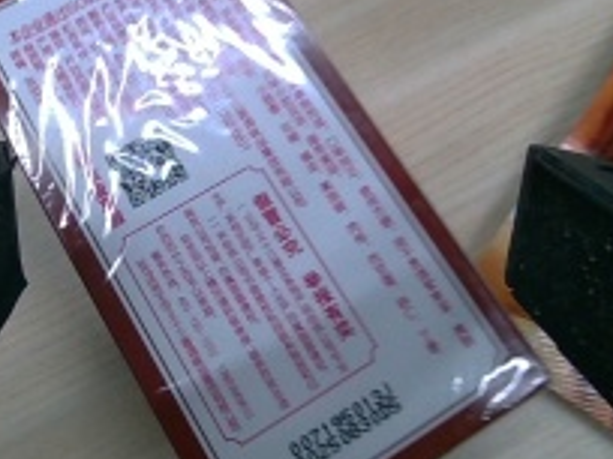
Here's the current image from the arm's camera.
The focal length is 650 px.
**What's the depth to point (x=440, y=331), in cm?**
Approximately 11.2 cm.

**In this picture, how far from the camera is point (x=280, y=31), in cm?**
Depth: 11.9 cm.

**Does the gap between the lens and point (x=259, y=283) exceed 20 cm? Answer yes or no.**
no

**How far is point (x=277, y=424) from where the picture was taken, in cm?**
10.6 cm from the camera.

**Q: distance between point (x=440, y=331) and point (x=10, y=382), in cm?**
I get 8.1 cm.

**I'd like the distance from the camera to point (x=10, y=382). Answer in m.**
Around 0.123 m.

